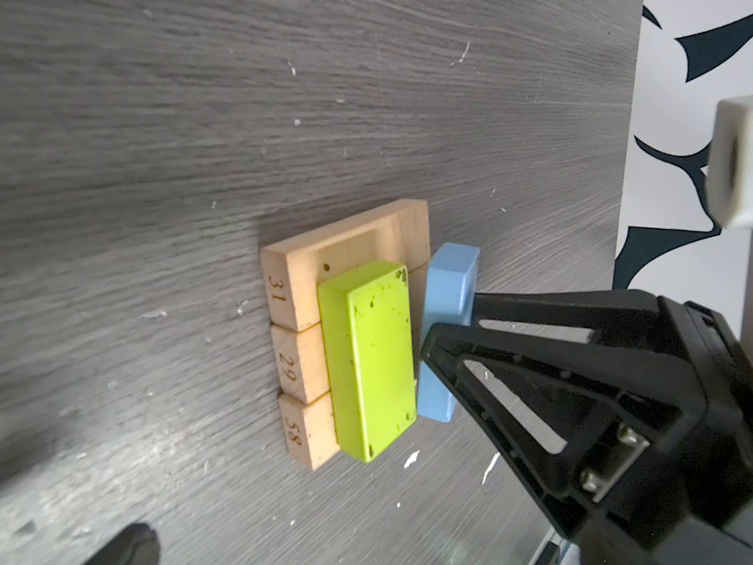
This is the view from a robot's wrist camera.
which way from the jaws is the light blue block at column 451, row 268 in the image, right or left?
Answer:
right
Would the gripper's fingertips stop short of the light blue block at column 451, row 268 on a forward move of 0.034 meters?
Answer:
yes
Is the lime green block at column 363, row 298 sitting within 0.04 meters of the gripper's centerline?
Answer:
yes
